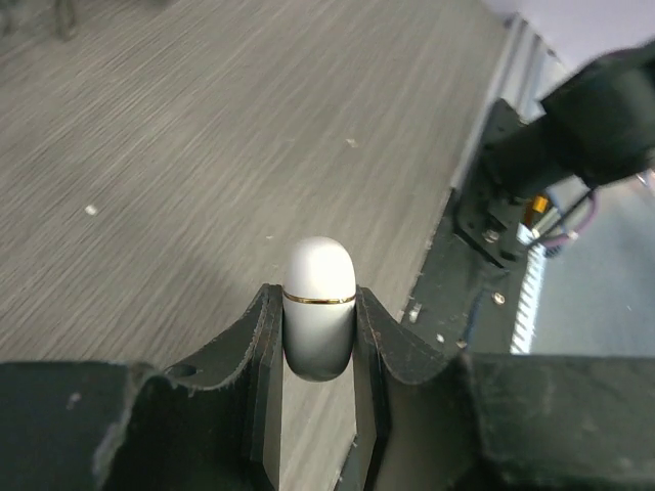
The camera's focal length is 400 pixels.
camera-to-charging case located at column 319, row 281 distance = 5 in.
distance between the charging case located at column 319, row 281 and the point at column 248, row 369 = 2 in.
the point at column 323, row 74 depth estimate = 13 in.
the point at column 276, row 311 z-depth = 5 in.
the point at column 323, row 74 → the point at column 224, row 77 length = 3 in.
